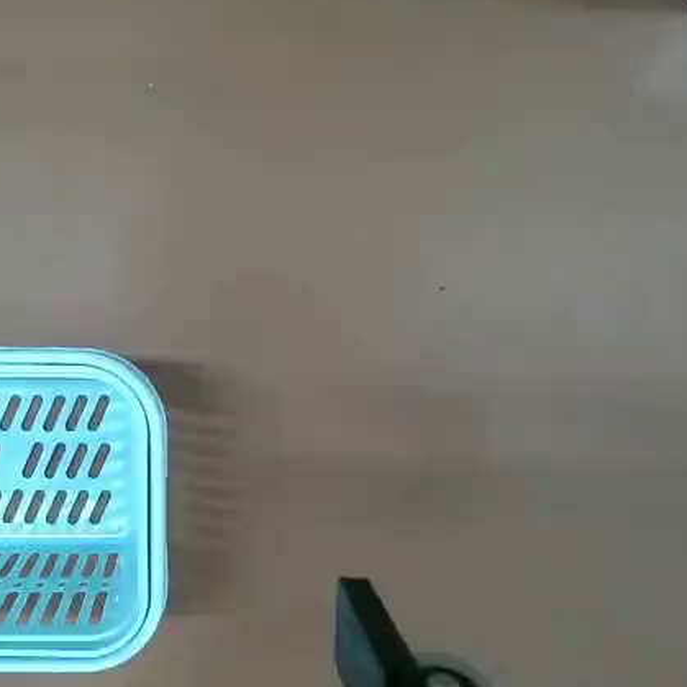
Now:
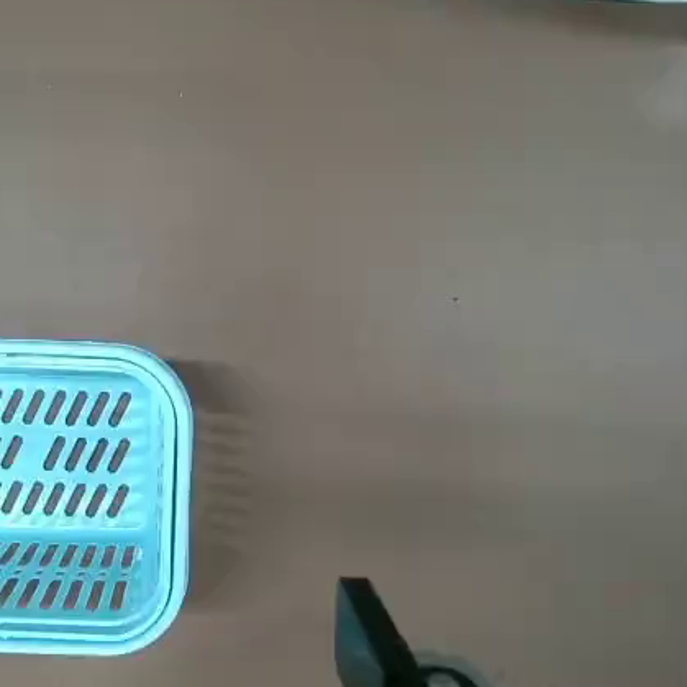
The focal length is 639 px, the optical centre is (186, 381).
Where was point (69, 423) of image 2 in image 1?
[47, 429]
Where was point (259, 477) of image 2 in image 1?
[245, 478]
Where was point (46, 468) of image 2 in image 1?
[25, 475]
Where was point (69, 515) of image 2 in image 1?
[50, 523]
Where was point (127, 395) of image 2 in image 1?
[105, 398]
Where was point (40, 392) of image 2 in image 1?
[16, 398]
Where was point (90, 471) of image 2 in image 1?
[71, 477]
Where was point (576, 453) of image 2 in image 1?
[570, 442]
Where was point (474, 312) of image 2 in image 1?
[461, 300]
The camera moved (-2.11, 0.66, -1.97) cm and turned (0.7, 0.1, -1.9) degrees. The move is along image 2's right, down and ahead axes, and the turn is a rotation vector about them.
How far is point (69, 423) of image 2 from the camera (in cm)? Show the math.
Same point in image 1: (47, 429)
Lens distortion: small
Without the rotation = (47, 429) rotated by (-0.7, -0.1, 1.9) degrees = (44, 432)
Disparity in x = 44 − 69 = -25 px
Pixels from centre = 44 − 186 = -142 px
Depth = (focal length × move right − pixels from centre × move ahead) / disparity = (639 × (-2.11) − (-142) × (-1.97)) / (-25) = (-1348.29 − 279.74) / (-25) = -1628.03 / (-25) = 65.1 cm
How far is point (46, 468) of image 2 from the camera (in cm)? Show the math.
Same point in image 1: (25, 475)
Lens distortion: small
Without the rotation = (25, 475) rotated by (-0.7, -0.1, 1.9) degrees = (20, 478)
Disparity in x = 20 − 46 = -26 px
Pixels from centre = 20 − 186 = -166 px
Depth = (focal length × move right − pixels from centre × move ahead) / disparity = (639 × (-2.11) − (-166) × (-1.97)) / (-26) = (-1348.29 − 327.02) / (-26) = -1675.31 / (-26) = 64.4 cm
